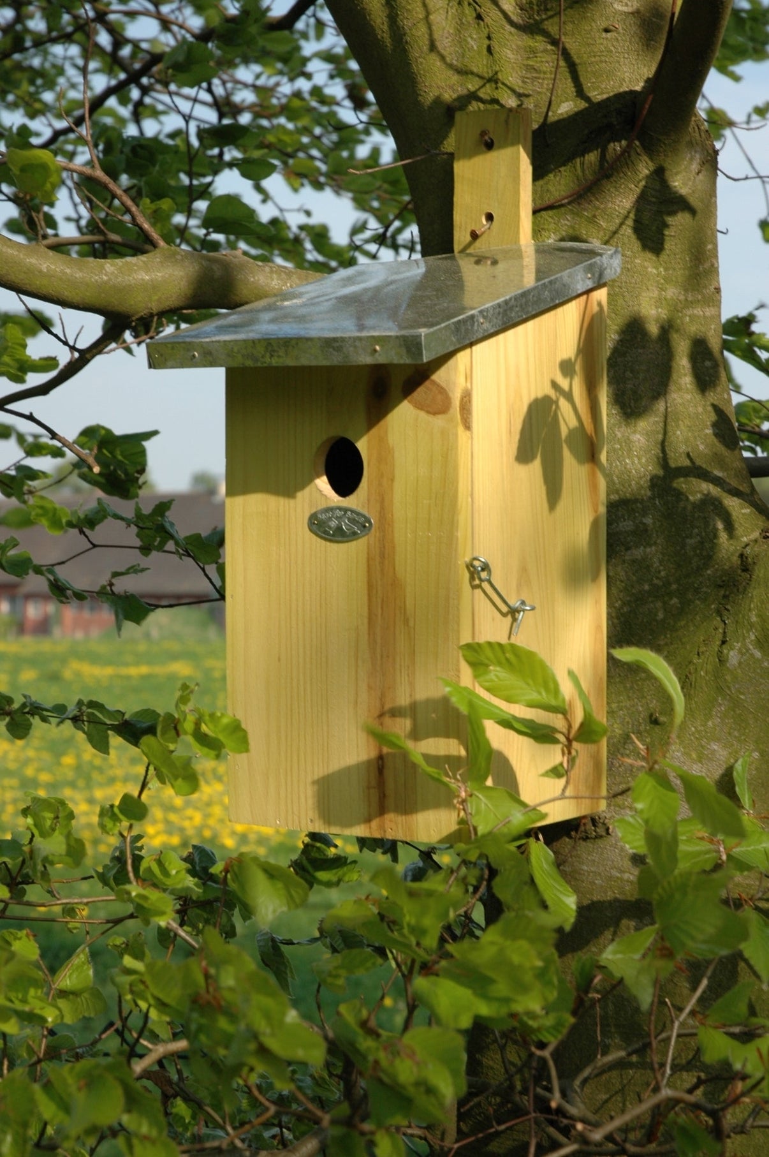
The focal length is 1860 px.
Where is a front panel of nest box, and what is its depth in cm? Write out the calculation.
Position in the image: (348, 592)
Edges: (341, 832), (352, 367)
Size in the image = sqrt((352 - 341)^2 + (832 - 367)^2) = 465 px
Actual size: about 22.6 cm
Distance = focal length * actual size / size in the image = 1860 * 22.6 / 465 = 90.4 cm
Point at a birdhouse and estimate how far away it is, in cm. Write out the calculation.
Position in the image: (409, 503)
Edges: (346, 827), (496, 110)
Size in the image = sqrt((496 - 346)^2 + (827 - 110)^2) = 733 px
Actual size: about 35.9 cm
Distance = focal length * actual size / size in the image = 1860 * 35.9 / 733 = 91.1 cm
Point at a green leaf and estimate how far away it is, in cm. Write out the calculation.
Position in the image: (501, 714)
Edges: (440, 682), (562, 742)
Size in the image = sqrt((562 - 440)^2 + (742 - 682)^2) = 136 px
Actual size: about 5.7 cm
Distance = focal length * actual size / size in the image = 1860 * 5.7 / 136 = 78.0 cm
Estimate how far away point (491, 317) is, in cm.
87.9
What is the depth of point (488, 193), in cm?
98.1
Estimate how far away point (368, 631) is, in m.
0.900
